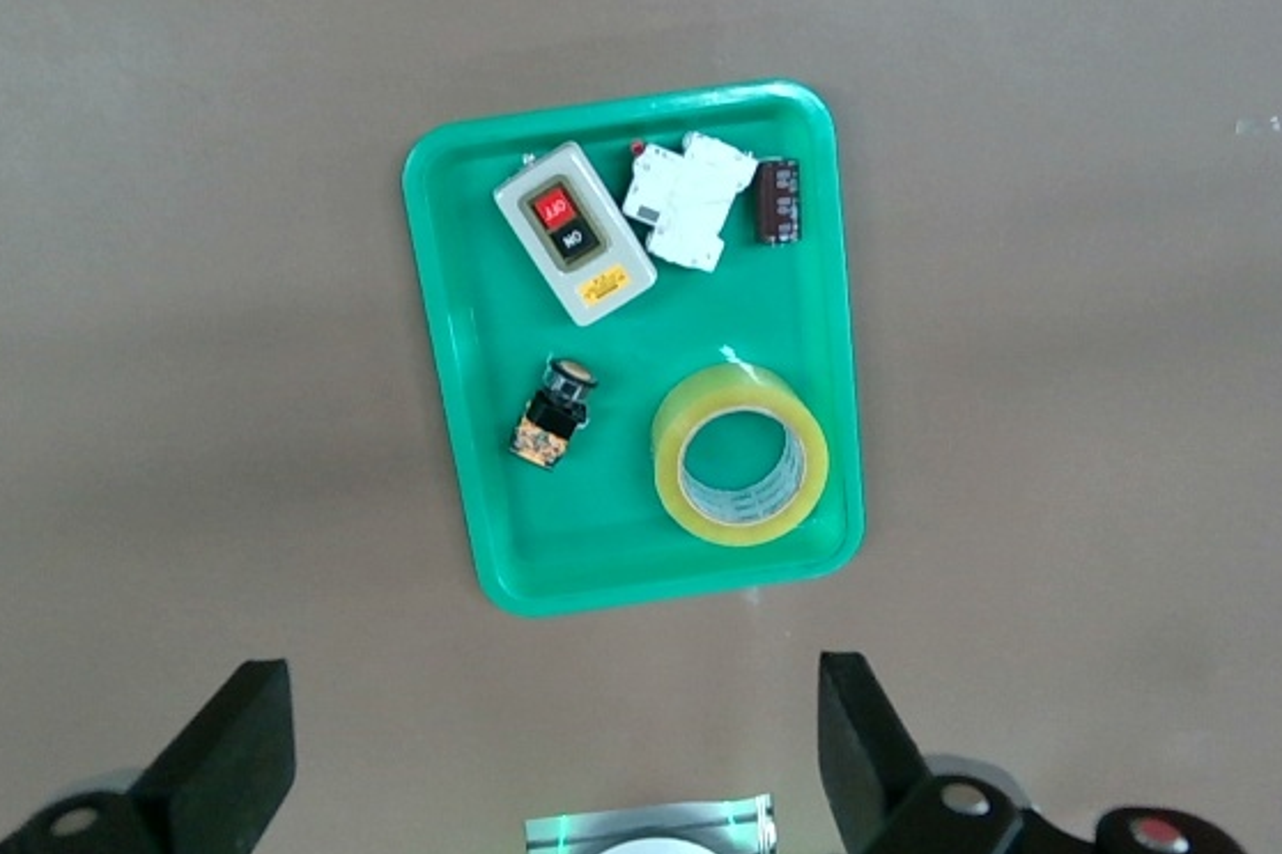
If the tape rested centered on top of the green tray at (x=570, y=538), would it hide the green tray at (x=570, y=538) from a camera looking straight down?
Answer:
no
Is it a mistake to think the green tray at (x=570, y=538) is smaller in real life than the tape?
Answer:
yes
